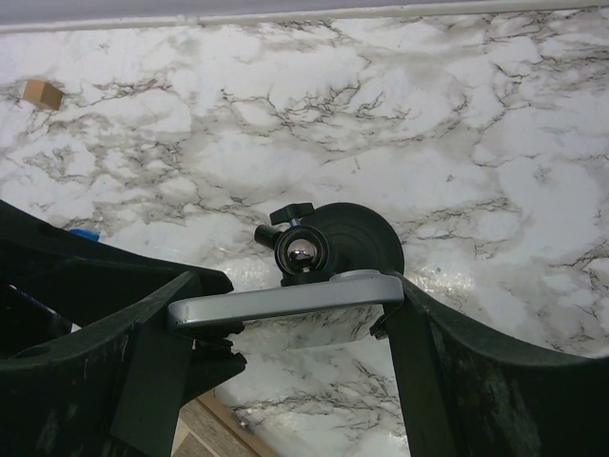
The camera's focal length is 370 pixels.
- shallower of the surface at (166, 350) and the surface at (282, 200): The surface at (166, 350)
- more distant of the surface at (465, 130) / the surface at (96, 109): The surface at (96, 109)
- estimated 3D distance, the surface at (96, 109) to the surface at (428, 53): 37.3 cm
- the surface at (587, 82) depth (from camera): 33.4 cm
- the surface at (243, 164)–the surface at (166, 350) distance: 29.4 cm
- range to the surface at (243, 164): 38.7 cm
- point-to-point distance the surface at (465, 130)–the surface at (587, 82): 11.4 cm
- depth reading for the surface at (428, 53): 36.6 cm
